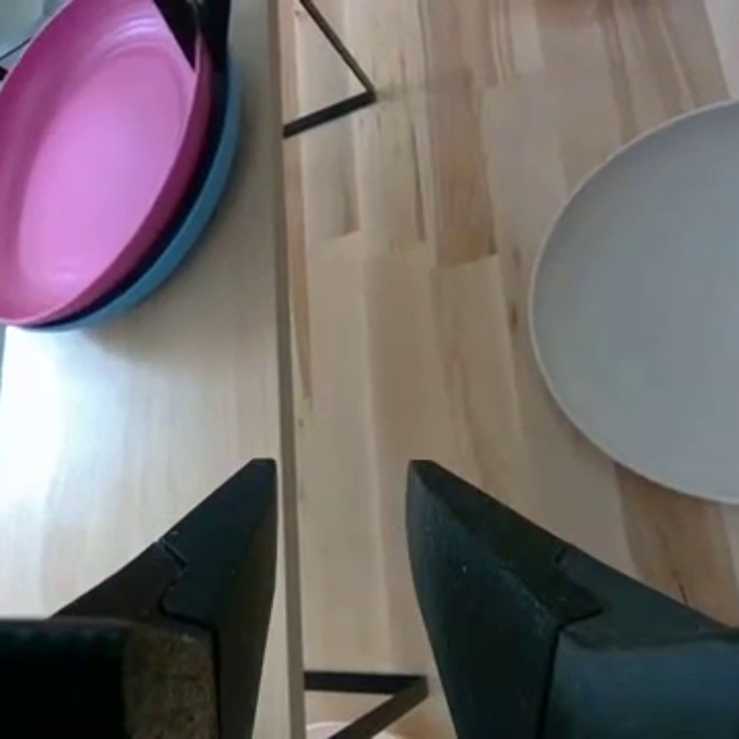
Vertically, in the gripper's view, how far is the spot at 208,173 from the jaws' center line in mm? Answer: 38 mm up
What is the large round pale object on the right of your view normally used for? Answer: Serving or eating food
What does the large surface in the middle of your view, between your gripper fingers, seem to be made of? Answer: Light-coloured wood
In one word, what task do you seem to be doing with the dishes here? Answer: Stacking
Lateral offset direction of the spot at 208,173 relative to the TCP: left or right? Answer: Left
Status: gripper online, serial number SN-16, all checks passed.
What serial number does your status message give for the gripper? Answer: The gripper's serial number is SN-16.
